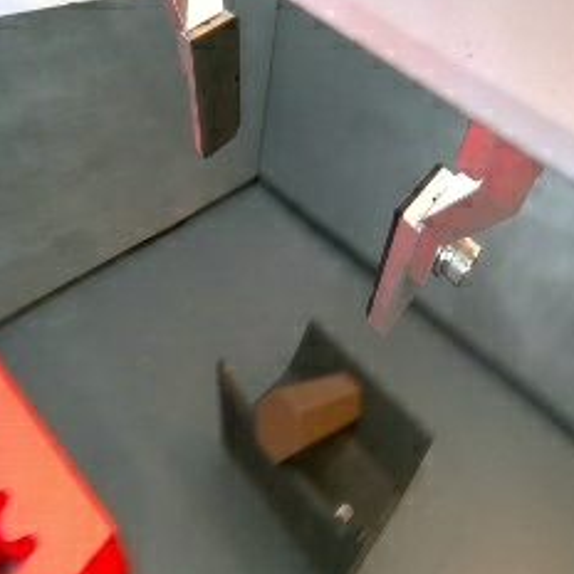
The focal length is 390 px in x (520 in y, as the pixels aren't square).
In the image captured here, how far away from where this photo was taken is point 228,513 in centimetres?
27.6

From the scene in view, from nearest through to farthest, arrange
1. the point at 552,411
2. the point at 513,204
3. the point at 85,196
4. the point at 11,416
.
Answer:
1. the point at 513,204
2. the point at 11,416
3. the point at 552,411
4. the point at 85,196

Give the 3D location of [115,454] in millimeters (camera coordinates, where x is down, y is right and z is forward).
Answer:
(98, -134, 293)

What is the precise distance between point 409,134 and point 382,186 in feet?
0.17

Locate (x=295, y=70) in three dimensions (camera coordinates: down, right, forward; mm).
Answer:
(-220, 11, 524)

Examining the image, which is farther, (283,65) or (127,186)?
(283,65)

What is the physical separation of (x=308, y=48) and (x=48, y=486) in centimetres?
47.6

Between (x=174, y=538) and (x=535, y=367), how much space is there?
324mm

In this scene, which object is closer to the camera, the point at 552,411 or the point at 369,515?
the point at 369,515

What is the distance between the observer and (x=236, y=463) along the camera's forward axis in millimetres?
297

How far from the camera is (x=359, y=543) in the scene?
20.6 centimetres

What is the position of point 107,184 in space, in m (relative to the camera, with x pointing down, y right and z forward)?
(-0.084, -0.196, 0.411)

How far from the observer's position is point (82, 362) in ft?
1.11

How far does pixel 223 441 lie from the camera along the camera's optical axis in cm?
30.1

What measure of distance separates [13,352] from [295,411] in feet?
0.91

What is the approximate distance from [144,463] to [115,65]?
329 millimetres

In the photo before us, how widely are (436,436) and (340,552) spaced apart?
14.5 cm

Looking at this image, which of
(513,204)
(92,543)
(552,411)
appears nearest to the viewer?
(513,204)

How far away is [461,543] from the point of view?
0.28m

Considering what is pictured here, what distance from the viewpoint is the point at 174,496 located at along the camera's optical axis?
27.9 cm

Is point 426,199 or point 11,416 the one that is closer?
point 426,199

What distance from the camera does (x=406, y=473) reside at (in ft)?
0.95

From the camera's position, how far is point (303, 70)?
0.52 metres
